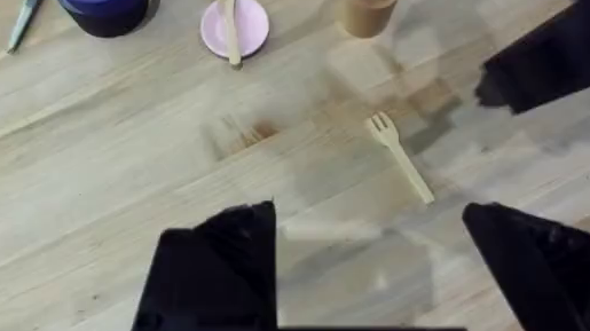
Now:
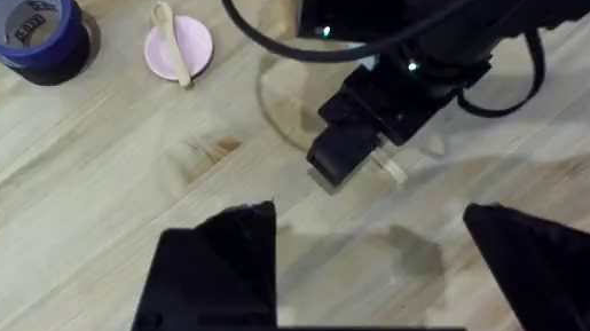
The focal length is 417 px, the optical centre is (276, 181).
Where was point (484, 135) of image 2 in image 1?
[516, 174]
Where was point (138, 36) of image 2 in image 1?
[197, 6]
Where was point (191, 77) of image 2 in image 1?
[242, 57]
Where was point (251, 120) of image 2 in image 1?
[291, 112]
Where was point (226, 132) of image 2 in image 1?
[264, 118]
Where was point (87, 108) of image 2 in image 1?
[134, 66]
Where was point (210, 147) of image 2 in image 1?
[246, 129]
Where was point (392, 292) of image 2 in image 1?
[395, 307]
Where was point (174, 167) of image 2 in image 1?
[207, 142]
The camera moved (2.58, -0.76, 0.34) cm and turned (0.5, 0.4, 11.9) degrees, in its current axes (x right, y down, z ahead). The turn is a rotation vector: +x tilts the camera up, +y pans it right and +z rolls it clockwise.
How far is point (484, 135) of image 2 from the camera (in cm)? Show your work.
Match in image 1: (516, 174)
Lens distortion: small
Without the rotation = (516, 174) rotated by (-0.5, -0.4, -11.9) degrees = (506, 129)
Disparity in x = 506 - 484 = 22 px
Pixels from centre = 506 - 276 = 230 px
Depth = (focal length * move right - pixels from centre * move ahead) / disparity = (417 * 2.58 - 230 * 0.34) / 22 = (1075.86 - 78.2) / 22 = 997.66 / 22 = 45.3 cm
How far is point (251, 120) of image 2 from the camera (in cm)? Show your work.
Match in image 1: (291, 112)
Lens distortion: small
Without the rotation = (291, 112) rotated by (-0.5, -0.4, -11.9) degrees = (274, 114)
Disparity in x = 274 - 251 = 23 px
Pixels from centre = 274 - 276 = -2 px
Depth = (focal length * move right - pixels from centre * move ahead) / disparity = (417 * 2.58 - (-2) * 0.34) / 23 = (1075.86 - (-0.68)) / 23 = 1076.54 / 23 = 46.8 cm
